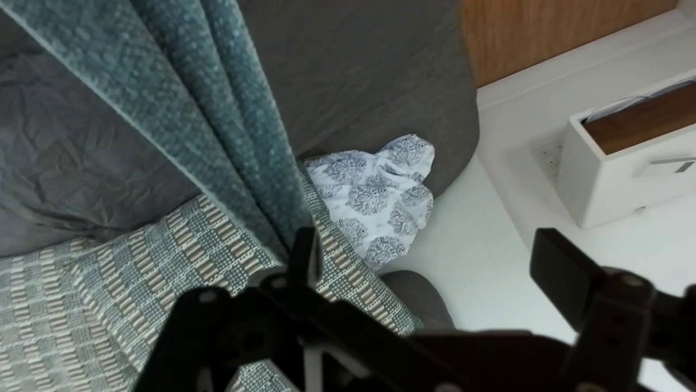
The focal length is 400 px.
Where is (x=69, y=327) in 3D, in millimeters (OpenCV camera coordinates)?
(-620, 285, 881)

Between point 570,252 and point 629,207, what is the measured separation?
1.043m

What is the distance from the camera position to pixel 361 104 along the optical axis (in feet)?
2.069

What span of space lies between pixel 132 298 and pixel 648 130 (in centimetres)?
105.7

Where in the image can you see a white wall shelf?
(587, 179)

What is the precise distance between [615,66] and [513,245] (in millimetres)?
757

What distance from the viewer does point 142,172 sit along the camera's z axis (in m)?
0.655

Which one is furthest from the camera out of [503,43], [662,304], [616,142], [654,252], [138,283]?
[503,43]

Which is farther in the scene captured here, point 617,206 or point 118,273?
point 617,206

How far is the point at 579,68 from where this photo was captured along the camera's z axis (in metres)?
1.305

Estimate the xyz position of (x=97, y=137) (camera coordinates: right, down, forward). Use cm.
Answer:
(-36.9, -8.8, 58.0)

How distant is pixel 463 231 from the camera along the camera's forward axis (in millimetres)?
1011

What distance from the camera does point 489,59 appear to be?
1322mm

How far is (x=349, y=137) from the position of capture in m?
0.818

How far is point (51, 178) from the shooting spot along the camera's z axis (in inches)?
24.24

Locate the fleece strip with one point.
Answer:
(217, 124)

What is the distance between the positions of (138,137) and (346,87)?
0.320m

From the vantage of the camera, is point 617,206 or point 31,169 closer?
point 31,169

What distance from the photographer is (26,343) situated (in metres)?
0.872
